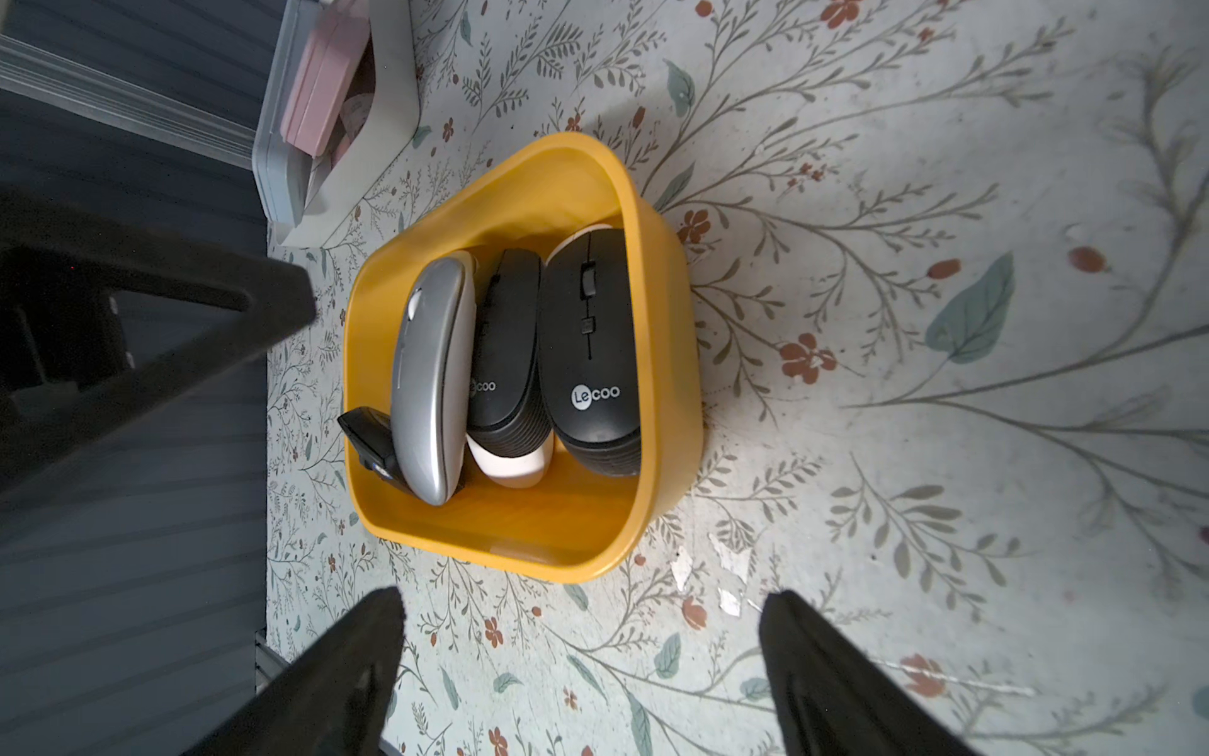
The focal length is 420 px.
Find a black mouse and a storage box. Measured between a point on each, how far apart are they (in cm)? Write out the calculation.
Black mouse: at (585, 319), depth ≈ 17.3 cm
Storage box: at (556, 531), depth ≈ 20.3 cm
Gap in the image plane ≈ 9.2 cm
Depth gap = 20.3 − 17.3 = 3.0 cm
Distance = √(gap in the image plane² + depth gap²) = √(9.2² + 3.0²) = 9.7 cm
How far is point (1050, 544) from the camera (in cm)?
12.4
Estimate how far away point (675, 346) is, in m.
0.160
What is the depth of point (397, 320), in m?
0.311
